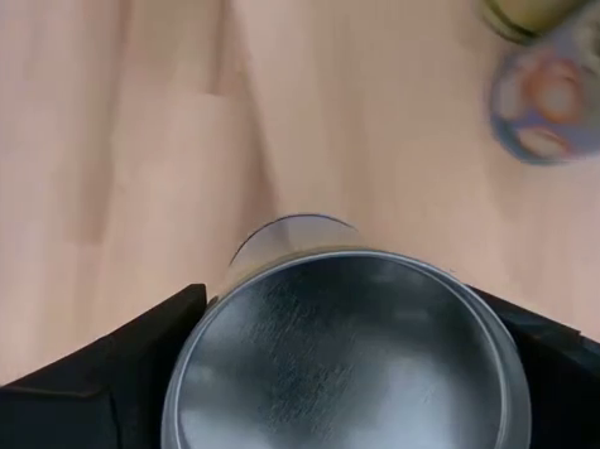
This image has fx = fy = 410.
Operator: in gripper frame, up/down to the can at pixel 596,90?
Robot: Up: 2.0 inches
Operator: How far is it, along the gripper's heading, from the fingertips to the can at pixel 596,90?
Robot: 3.3 inches
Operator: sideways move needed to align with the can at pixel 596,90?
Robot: Right: 4.6 inches
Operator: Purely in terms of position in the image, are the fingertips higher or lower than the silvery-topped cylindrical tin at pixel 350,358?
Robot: Higher
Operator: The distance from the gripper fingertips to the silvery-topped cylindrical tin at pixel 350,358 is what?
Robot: 1.0 inches
